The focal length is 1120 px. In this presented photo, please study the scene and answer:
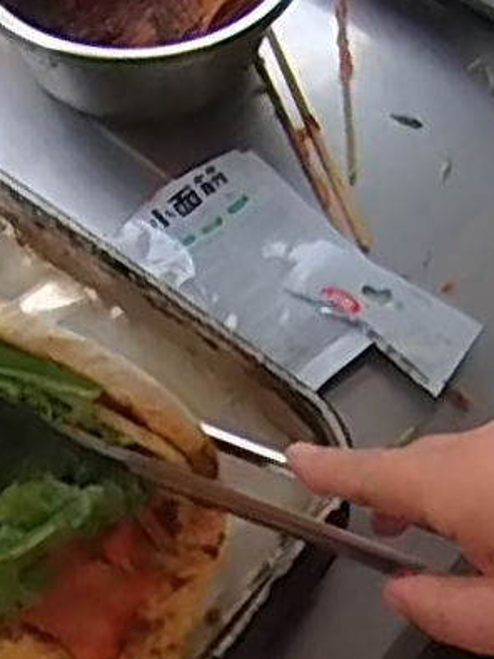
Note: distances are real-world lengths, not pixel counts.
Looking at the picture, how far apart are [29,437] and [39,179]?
0.233 m

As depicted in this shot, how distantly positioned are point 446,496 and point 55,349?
0.490 feet

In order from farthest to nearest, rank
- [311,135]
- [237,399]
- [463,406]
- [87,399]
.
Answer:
[311,135]
[463,406]
[237,399]
[87,399]

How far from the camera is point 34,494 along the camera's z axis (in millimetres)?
432

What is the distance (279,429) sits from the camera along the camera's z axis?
0.513 m

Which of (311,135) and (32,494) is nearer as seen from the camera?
(32,494)

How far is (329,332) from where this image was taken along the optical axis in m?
0.584

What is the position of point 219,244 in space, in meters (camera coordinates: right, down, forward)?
(-0.015, -0.047, 0.618)

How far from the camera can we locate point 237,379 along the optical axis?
511mm

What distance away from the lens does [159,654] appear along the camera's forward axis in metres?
0.448

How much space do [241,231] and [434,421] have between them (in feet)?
0.478

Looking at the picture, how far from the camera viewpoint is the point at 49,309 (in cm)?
54.8

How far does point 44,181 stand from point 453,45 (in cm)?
28.7

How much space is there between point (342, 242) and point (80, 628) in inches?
10.35

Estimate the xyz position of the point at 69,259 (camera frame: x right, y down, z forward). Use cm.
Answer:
(-8.7, -3.4, 54.5)

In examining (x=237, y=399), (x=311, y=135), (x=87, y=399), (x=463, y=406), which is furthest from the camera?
(x=311, y=135)

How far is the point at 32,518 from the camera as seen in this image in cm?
42.8

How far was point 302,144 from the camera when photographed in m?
0.665

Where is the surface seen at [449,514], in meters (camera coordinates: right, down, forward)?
(0.062, 0.056, 0.360)

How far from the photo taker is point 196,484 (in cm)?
42.6

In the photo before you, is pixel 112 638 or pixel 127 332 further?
pixel 127 332

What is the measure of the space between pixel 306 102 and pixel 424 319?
0.176 meters

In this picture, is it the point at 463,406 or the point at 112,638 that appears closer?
the point at 112,638
